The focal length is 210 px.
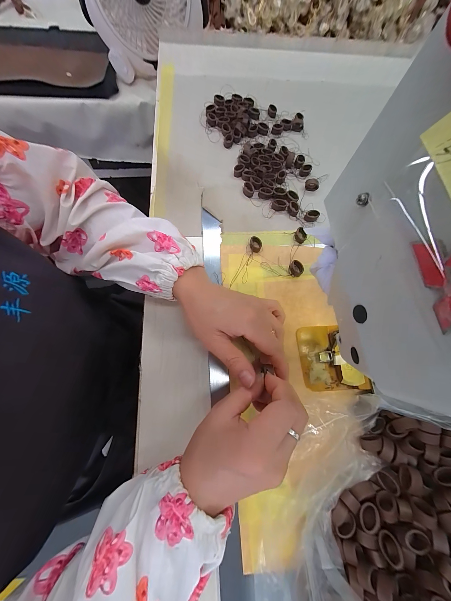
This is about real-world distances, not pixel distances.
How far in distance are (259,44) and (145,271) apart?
2.020 feet

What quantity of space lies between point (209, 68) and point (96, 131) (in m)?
0.322

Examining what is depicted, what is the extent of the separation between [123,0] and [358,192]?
689mm

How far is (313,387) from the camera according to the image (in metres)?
0.238

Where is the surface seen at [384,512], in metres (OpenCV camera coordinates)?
(0.136, 0.181, 0.178)

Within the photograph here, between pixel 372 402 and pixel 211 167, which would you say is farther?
pixel 211 167

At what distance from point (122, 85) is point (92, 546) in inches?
31.82

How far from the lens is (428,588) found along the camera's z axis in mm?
154

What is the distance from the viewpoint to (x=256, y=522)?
0.196m

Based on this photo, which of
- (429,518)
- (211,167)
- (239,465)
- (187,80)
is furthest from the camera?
(187,80)

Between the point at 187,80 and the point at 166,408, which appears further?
the point at 187,80

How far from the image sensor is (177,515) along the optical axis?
0.447 ft

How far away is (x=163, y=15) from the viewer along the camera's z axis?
426mm

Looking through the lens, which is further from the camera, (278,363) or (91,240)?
(91,240)

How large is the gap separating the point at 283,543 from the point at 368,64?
2.567 ft

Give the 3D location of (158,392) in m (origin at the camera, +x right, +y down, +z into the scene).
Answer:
(-0.074, 0.102, 0.232)

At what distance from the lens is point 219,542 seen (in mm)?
142

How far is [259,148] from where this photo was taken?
34.3cm

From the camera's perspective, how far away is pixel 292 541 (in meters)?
0.181

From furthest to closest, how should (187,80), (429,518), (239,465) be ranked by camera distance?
(187,80) → (429,518) → (239,465)

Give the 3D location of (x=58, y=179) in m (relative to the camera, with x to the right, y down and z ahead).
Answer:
(-0.167, -0.121, 0.210)

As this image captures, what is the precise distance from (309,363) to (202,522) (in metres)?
0.173

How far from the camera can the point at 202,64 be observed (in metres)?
0.437
